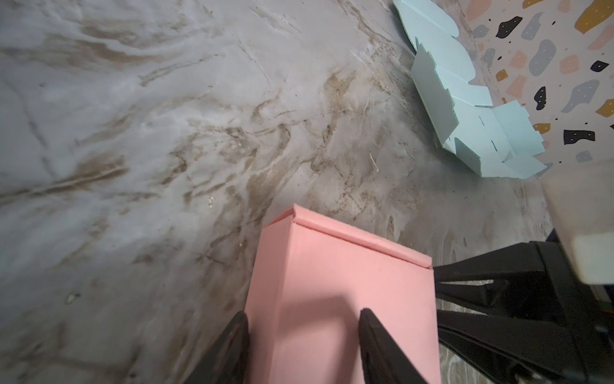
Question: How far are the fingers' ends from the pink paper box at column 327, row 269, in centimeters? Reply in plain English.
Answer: From the fingertips, the distance to the pink paper box at column 327, row 269 comes to 2.5 cm.

